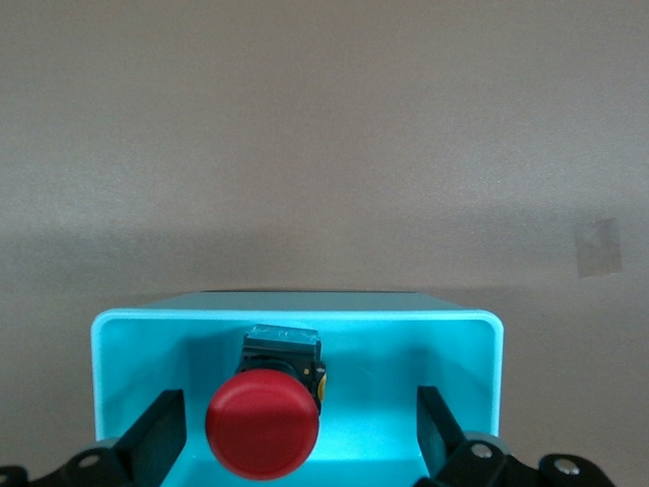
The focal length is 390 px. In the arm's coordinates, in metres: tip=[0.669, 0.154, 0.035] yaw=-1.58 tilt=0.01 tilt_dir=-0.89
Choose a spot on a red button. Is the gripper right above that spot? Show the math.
Red button: at (262, 413)
Spot straight below the gripper: (303, 396)
Offset right in the picture ~ -0.013 m
Offset up in the picture ~ 0.006 m, after correcting for the viewing angle (in raw pixels, the point is below the landing spot)
Picture right, in the arm's axes = (cos(yaw), sin(yaw)) = (cos(-1.58), sin(-1.58)) = (-0.009, -1.000)
Picture up, in the arm's axes = (-sin(yaw), cos(yaw)) = (1.000, -0.009)
Move = offset right * picture right + offset up * picture up = -0.013 * (-0.009, -1.000) + 0.006 * (1.000, -0.009) = (0.006, 0.013) m
Target = tip + move = (0.669, 0.154) + (0.006, 0.013) = (0.675, 0.167) m
Length of the move = sqrt(0.006**2 + 0.013**2) = 0.014 m
Lined up (within 0.02 m)? 0.014 < 0.02, so yes
